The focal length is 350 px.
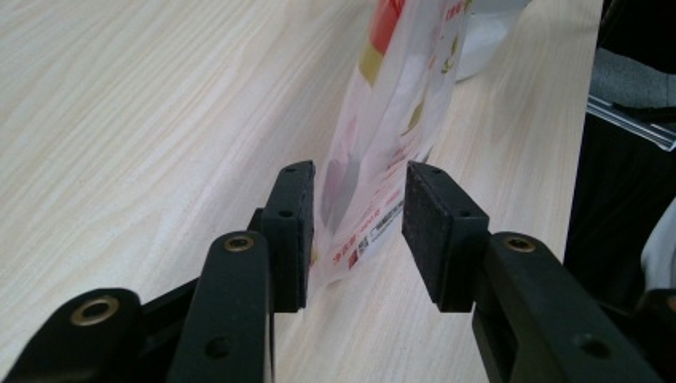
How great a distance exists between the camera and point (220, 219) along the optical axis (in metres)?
0.207

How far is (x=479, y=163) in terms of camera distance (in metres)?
0.250

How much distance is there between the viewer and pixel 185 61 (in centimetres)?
25.6

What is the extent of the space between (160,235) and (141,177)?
41mm

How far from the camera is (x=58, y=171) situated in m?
0.206

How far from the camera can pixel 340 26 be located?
0.967 ft

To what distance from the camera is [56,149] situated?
0.213m

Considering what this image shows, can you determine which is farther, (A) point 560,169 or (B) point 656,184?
(B) point 656,184

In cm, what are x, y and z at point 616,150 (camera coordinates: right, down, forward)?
(30.0, -4.4, 37.0)

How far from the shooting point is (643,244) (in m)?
0.310

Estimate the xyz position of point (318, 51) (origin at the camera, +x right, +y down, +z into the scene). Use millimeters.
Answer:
(-16, -112, 278)

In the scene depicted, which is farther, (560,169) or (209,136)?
(560,169)

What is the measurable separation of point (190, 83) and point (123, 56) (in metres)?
0.055

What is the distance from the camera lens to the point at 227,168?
222 mm

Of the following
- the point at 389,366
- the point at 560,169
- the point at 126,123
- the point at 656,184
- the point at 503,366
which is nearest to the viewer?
the point at 503,366

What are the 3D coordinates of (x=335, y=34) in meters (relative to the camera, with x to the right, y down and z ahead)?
(-0.002, -0.132, 0.290)

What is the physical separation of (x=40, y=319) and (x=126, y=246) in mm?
50

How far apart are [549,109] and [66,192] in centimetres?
35.0

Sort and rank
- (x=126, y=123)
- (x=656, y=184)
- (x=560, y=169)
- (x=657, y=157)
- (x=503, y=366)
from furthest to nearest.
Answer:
(x=657, y=157)
(x=656, y=184)
(x=560, y=169)
(x=126, y=123)
(x=503, y=366)

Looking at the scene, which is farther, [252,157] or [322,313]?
[252,157]

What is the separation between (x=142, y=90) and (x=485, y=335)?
257mm

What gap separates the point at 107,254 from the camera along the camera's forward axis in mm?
189

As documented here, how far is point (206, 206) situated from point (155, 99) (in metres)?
0.091
